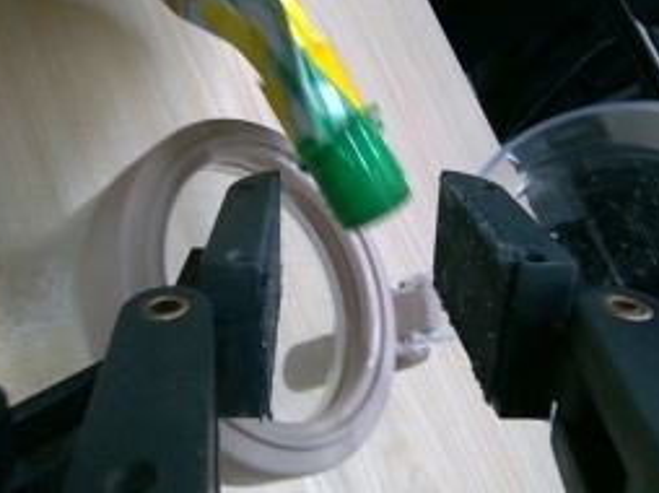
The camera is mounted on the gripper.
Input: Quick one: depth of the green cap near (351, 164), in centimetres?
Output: 10.5
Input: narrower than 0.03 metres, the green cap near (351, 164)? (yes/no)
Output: Yes.
